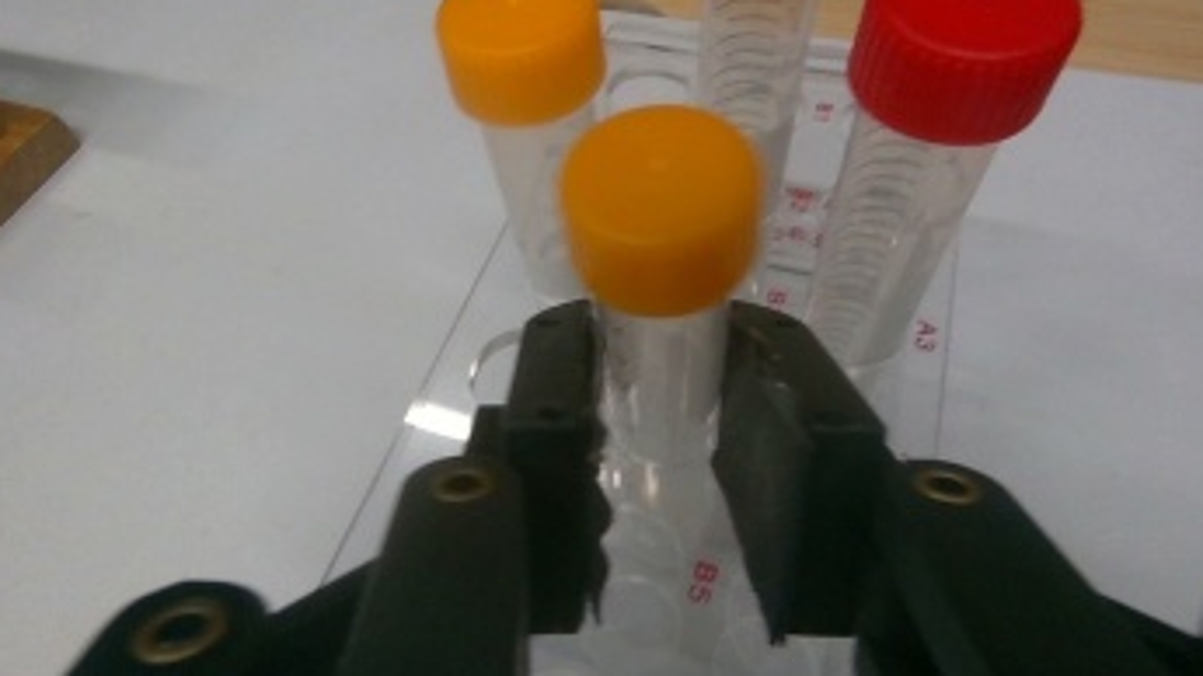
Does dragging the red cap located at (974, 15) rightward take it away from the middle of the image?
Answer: Yes.
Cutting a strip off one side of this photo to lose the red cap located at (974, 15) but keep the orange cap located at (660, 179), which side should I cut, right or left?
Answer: Right.
